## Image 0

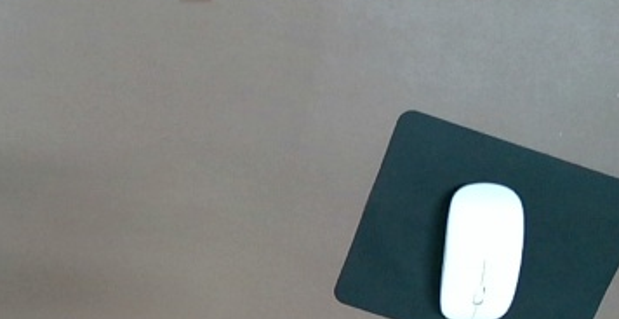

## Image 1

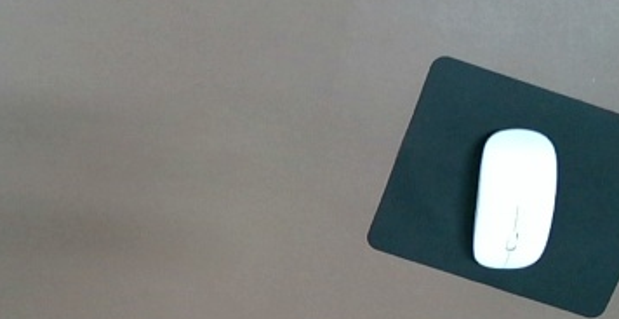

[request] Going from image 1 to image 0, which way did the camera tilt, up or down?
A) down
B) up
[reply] B)
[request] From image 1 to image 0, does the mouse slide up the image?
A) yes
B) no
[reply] B)
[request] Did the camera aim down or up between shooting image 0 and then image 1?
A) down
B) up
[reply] A)
